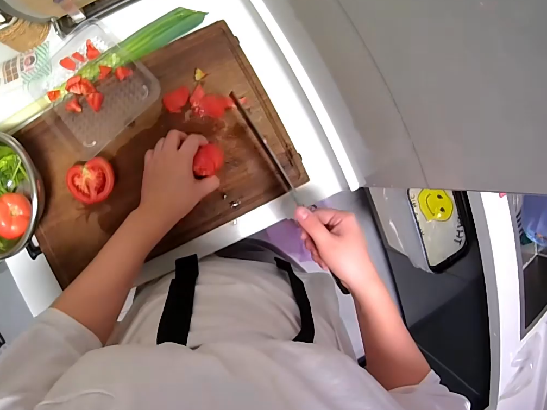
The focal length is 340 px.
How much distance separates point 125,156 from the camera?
0.461 m

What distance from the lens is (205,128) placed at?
1.585 ft

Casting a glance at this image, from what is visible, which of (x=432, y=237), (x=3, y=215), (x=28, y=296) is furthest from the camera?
(x=432, y=237)

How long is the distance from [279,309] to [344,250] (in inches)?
4.03

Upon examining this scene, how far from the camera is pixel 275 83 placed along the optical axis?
50.9cm

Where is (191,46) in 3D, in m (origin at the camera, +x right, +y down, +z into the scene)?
(-0.117, -0.248, 0.468)

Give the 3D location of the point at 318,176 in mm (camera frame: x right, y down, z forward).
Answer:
(72, -44, 531)

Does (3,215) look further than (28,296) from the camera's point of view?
No

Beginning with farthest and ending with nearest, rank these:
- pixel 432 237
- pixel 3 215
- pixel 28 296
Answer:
pixel 432 237
pixel 28 296
pixel 3 215

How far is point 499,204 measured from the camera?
627 millimetres

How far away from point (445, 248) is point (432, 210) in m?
0.104

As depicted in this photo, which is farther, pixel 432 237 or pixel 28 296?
pixel 432 237

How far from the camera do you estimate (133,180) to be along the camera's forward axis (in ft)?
1.536

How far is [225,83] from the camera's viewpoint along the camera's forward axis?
1.582 feet

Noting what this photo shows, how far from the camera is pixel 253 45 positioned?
1.623 ft

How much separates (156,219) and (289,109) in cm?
27.3

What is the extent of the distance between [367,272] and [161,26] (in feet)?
1.513

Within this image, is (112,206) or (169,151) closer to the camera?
(169,151)

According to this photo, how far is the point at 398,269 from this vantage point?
127.3cm

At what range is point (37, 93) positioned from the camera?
1.359 feet

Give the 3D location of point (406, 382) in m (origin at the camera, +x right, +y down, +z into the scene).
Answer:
(0.180, 0.217, 0.356)

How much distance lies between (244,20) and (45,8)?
31.4 cm

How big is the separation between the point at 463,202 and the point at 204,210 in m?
0.610
